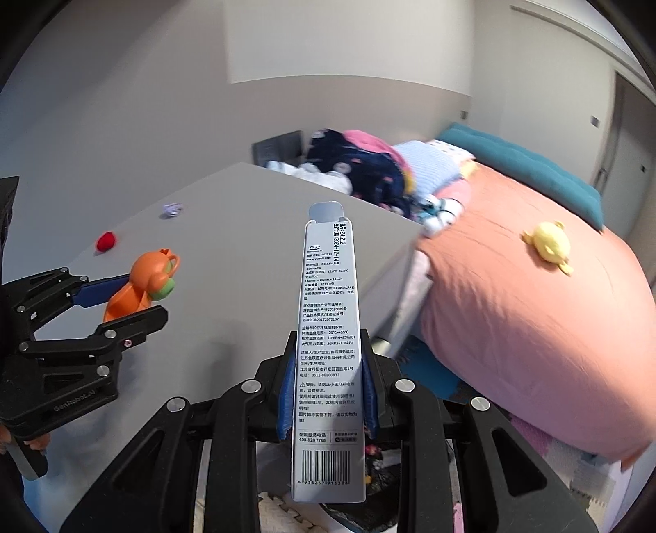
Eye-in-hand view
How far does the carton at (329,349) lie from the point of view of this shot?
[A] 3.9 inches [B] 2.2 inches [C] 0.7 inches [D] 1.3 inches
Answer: A
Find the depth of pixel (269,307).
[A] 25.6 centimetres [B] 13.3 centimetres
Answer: A
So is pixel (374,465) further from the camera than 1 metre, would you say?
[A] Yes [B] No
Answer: B
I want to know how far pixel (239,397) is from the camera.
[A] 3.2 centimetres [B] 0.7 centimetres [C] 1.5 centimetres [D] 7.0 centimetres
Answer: D
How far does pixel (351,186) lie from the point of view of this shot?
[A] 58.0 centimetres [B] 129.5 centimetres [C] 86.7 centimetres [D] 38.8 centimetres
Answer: A
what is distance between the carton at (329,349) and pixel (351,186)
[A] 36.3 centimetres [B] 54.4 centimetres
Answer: B
